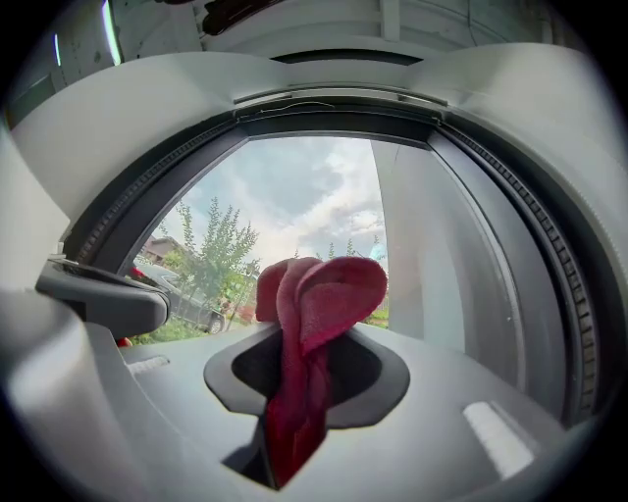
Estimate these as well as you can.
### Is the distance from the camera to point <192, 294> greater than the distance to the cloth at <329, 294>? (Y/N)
Y

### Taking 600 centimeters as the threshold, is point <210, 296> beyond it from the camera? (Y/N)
N

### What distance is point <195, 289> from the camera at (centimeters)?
245.1

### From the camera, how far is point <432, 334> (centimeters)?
33.7

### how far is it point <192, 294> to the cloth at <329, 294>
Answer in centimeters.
350.7

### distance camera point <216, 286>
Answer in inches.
104.5

